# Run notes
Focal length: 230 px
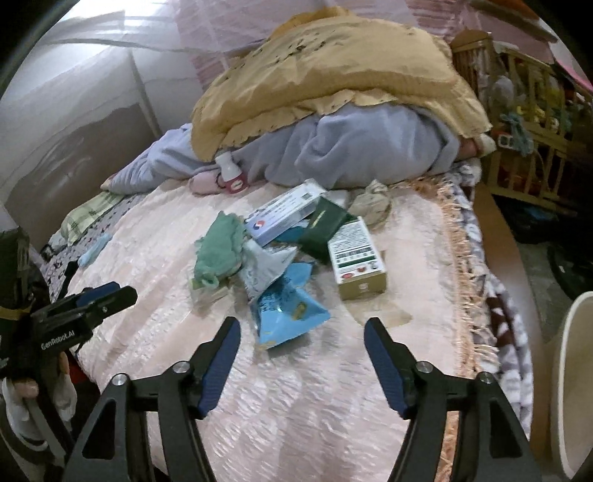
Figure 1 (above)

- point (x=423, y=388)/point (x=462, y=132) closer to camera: point (x=423, y=388)
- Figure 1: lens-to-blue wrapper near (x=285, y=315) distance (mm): 222
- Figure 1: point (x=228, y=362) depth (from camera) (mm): 94
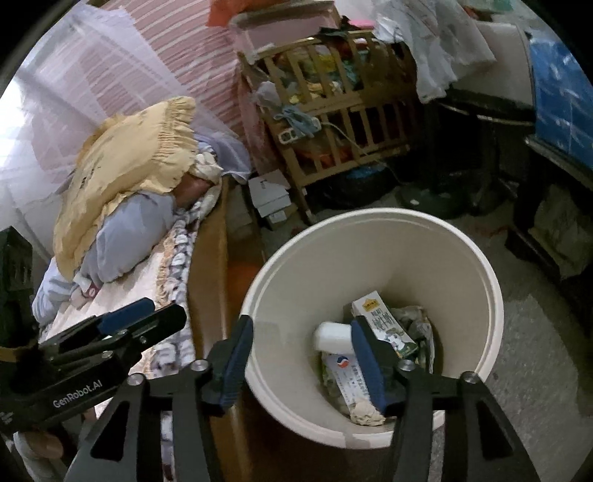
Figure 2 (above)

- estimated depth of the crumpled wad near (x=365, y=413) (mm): 252
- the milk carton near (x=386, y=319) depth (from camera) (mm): 322
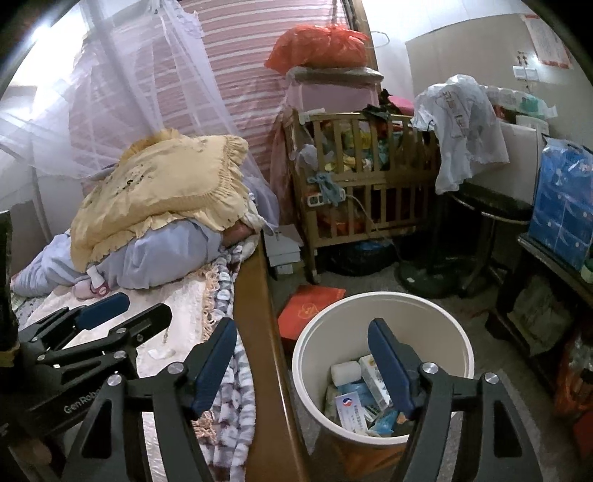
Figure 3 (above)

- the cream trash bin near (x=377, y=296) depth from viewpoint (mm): 382
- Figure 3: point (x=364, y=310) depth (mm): 392
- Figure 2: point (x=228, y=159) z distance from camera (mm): 654
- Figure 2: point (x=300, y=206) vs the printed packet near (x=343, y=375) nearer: printed packet near (x=343, y=375)
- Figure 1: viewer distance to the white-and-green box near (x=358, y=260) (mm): 230
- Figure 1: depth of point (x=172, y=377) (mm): 66
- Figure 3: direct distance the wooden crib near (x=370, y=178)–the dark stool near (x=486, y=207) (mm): 540
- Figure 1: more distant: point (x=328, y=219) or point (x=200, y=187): point (x=200, y=187)
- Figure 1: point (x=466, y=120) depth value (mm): 221
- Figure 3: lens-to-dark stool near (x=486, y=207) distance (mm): 668
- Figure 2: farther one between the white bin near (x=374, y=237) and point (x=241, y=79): point (x=241, y=79)
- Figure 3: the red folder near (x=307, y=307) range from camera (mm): 890
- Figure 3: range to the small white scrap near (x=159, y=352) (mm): 324
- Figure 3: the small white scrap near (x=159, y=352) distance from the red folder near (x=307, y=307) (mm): 630
